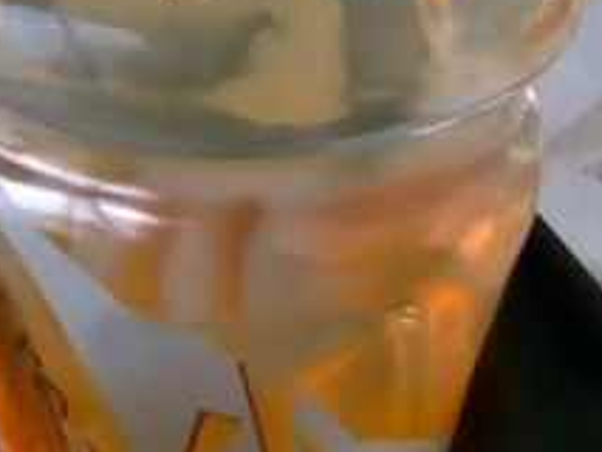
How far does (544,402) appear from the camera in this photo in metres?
0.088

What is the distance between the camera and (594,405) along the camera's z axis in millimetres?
88

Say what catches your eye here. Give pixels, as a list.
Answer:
- bottle (241,210)

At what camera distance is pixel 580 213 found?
533mm

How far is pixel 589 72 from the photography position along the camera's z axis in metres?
0.601
